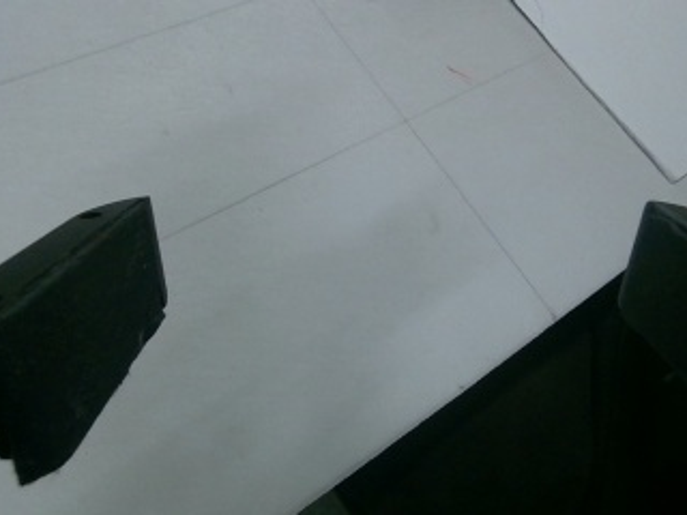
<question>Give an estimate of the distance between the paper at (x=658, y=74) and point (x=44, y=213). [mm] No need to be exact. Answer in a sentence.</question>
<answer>It comes to 296 millimetres.</answer>
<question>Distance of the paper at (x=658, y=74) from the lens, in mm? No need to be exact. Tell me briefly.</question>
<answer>240 millimetres.</answer>
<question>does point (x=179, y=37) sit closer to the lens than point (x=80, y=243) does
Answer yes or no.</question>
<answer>No.</answer>
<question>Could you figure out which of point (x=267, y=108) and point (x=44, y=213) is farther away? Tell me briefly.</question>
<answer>Probably point (x=267, y=108).</answer>
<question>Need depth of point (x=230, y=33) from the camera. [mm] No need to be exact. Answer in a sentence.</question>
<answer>It's roughly 215 millimetres from the lens.</answer>
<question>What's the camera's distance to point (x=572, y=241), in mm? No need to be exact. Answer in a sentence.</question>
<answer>I'd say 197 millimetres.</answer>
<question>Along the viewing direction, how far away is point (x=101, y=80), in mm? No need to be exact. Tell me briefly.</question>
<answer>About 198 millimetres.</answer>
